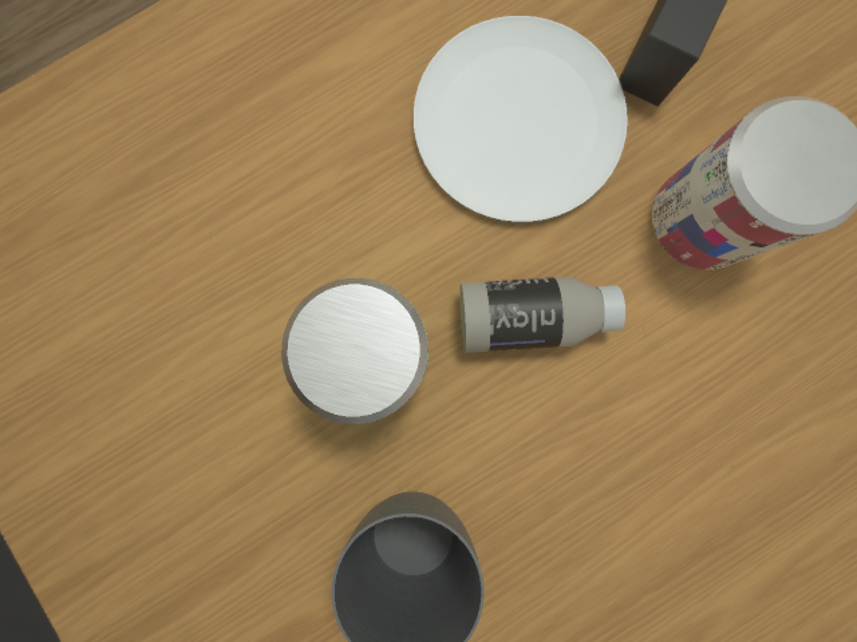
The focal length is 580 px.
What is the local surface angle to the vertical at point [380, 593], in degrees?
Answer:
about 8°
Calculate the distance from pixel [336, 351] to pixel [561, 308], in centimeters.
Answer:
about 14.5 centimetres
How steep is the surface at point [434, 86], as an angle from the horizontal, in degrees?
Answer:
about 22°
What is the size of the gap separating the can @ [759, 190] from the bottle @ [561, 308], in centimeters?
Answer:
about 4.9 centimetres
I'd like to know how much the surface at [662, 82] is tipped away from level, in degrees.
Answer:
about 90°
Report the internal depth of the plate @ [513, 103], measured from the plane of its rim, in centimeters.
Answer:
about 0.8 centimetres
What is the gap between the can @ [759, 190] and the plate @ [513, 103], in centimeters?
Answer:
about 3.5 centimetres
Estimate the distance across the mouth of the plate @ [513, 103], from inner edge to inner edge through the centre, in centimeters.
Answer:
about 14.7 centimetres
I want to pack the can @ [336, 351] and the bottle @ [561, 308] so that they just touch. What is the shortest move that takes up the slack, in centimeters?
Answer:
about 2.4 centimetres
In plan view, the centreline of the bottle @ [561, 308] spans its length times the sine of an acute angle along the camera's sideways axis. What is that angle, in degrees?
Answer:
about 87°
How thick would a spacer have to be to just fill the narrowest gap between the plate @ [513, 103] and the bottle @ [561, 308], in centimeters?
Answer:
about 4.3 centimetres
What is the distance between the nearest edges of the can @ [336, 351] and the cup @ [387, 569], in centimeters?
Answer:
about 4.6 centimetres
